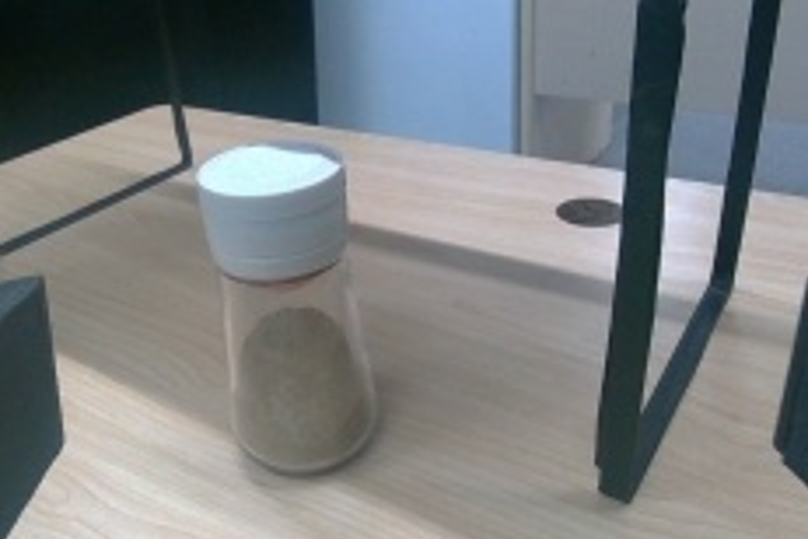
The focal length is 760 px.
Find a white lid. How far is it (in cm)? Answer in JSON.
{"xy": [274, 215], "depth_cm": 32.0}
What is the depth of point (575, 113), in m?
2.262
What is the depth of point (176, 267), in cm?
64.6
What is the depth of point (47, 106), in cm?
131.2
